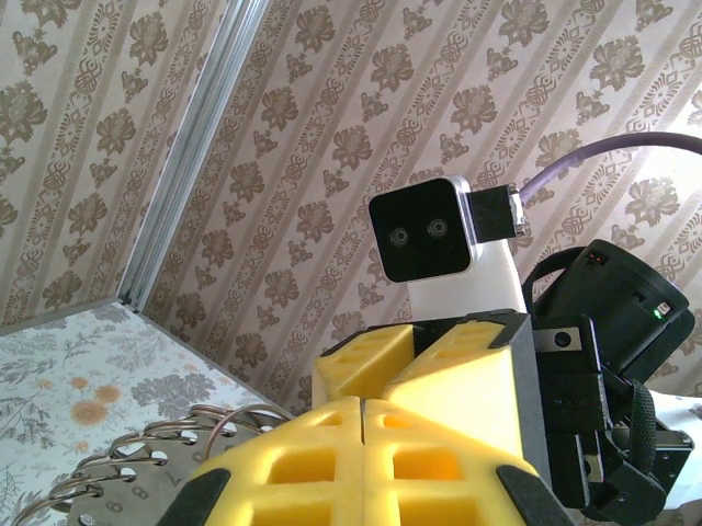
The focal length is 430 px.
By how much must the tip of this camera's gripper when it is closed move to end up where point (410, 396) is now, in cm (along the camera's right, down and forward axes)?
(1.2, -0.3, 0.8)

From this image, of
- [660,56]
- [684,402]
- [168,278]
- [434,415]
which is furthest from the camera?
[168,278]

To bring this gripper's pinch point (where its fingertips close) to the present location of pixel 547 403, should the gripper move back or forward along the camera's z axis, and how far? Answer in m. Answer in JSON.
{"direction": "forward", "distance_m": 0.066}

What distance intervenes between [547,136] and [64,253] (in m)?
0.74

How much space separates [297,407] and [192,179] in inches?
17.89

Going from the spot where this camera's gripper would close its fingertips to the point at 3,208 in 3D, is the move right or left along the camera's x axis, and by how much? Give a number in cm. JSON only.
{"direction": "left", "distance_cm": 43.3}

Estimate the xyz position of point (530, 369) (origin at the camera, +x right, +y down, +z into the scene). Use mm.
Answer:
(53, 32, 129)

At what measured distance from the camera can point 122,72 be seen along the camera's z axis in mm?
569

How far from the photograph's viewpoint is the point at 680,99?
571 millimetres

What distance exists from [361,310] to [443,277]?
1.778 ft

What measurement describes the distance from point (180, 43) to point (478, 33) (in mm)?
441

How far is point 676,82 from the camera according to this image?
1.869 ft

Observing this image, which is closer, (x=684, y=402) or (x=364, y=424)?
(x=364, y=424)

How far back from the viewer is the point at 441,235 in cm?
18.2

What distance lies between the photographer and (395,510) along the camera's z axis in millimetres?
55

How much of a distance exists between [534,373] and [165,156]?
739mm

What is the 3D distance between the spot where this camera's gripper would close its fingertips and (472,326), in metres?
0.07

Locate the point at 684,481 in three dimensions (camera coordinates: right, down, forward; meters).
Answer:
(0.197, 0.130, 0.253)

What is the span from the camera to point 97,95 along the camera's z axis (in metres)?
0.55

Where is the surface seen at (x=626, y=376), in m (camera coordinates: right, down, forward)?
(0.145, 0.060, 0.226)

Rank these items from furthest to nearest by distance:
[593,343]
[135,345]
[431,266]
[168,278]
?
[168,278]
[135,345]
[431,266]
[593,343]

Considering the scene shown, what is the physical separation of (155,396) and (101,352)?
112mm

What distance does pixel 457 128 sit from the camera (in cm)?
64.6

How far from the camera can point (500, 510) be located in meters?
0.05

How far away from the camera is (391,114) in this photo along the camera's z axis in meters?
0.67

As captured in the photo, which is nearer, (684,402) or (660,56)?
(684,402)

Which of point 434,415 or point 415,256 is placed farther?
point 415,256
